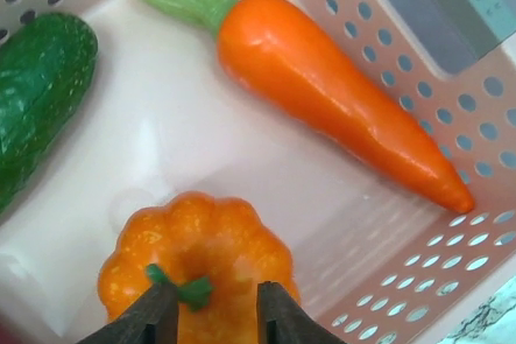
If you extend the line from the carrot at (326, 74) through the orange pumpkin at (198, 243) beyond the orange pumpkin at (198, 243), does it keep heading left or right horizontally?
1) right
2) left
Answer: 2) left
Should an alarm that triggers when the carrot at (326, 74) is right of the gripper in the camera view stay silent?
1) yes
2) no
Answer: 2) no
